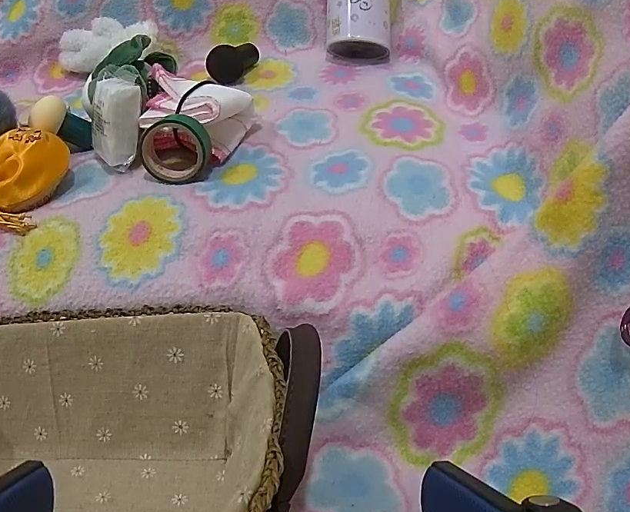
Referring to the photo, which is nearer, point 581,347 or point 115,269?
point 581,347

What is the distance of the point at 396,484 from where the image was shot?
11.71 inches

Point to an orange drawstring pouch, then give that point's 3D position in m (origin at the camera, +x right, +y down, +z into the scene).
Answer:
[17, 174], at (-0.203, -0.062, 0.358)

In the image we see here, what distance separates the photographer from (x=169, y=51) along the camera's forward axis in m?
0.562

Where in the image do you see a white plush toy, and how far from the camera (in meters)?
(94, 43), 0.522 meters

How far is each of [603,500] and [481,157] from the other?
251mm

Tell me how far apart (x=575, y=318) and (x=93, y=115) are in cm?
35.9

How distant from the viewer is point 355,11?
1.683 ft

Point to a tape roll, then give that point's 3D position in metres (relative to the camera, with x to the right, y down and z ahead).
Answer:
(173, 149), at (-0.098, -0.077, 0.394)

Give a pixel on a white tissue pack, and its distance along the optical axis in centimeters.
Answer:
[117, 120], 38.8 centimeters

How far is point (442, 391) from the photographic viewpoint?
0.312 metres

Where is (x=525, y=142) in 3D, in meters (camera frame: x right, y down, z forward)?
(0.149, -0.082, 0.382)

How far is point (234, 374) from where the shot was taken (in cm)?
32.1

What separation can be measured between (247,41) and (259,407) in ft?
1.402

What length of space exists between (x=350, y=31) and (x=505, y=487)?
409mm

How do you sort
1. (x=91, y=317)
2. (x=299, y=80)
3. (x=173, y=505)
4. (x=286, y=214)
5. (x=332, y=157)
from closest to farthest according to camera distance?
(x=173, y=505)
(x=91, y=317)
(x=286, y=214)
(x=332, y=157)
(x=299, y=80)

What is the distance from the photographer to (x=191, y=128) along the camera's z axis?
1.230 feet

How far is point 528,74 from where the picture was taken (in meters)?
0.392

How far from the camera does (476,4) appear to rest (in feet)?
1.536

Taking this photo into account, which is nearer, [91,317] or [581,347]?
[581,347]

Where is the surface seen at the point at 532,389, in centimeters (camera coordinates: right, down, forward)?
(12.7, 7.3, 30.9)
